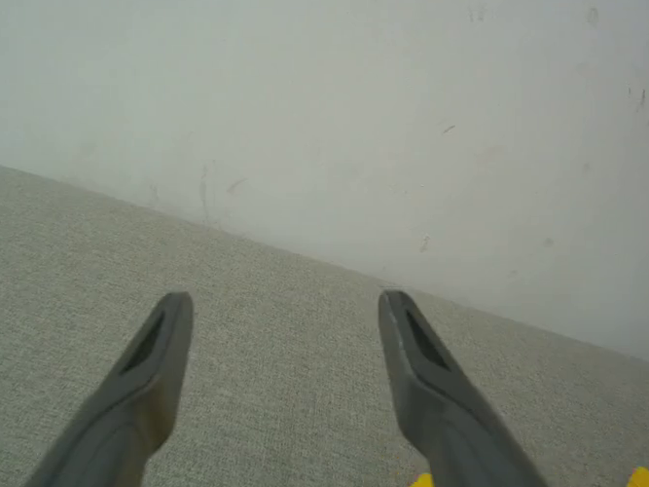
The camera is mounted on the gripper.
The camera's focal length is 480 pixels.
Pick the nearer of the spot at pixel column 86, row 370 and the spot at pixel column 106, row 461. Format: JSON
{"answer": "spot at pixel column 106, row 461"}
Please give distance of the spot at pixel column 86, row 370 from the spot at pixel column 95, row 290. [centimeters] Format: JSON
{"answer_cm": 7.1}
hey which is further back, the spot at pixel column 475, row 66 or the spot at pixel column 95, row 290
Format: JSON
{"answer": "spot at pixel column 475, row 66"}
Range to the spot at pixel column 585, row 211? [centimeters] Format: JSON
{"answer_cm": 52.4}
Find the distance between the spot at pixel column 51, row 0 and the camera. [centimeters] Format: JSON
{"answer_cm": 47.6}
